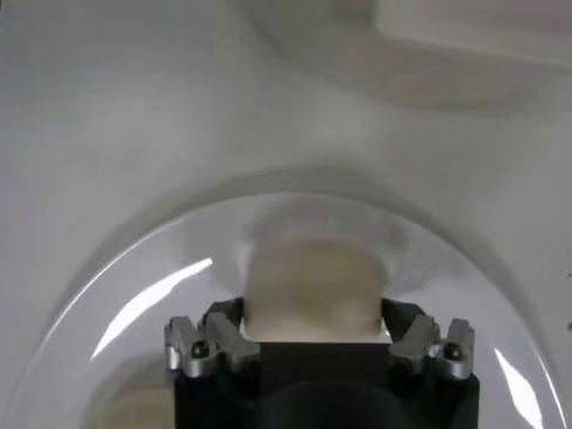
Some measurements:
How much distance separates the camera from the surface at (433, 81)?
26.3 centimetres
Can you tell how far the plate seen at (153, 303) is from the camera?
23.1 centimetres
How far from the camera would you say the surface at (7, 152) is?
25.9 centimetres
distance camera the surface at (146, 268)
22.7 centimetres
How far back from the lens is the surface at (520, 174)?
25.5 centimetres
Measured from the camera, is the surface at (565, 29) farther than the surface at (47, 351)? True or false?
True
